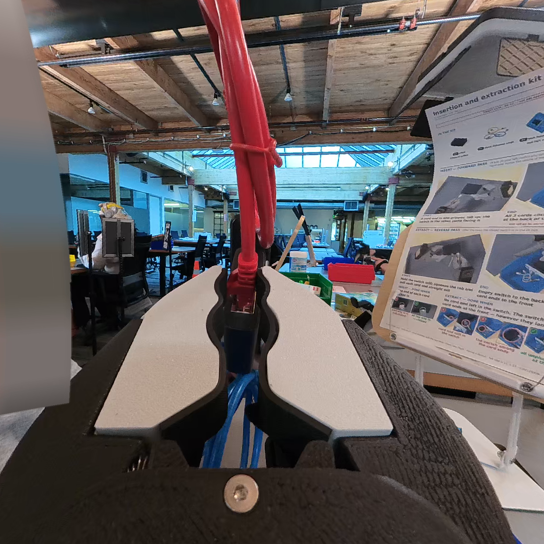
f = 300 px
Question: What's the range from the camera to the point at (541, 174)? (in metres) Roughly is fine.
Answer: 0.48 metres.

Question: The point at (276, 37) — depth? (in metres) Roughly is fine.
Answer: 3.21 metres from the camera.

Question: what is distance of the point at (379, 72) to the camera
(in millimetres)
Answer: Depth: 4734 millimetres.

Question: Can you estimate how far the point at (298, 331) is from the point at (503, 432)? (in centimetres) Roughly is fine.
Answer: About 68 centimetres.

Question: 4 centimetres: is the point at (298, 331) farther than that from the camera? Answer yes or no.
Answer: yes

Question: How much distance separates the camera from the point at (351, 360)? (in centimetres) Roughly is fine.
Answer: Around 8 centimetres.

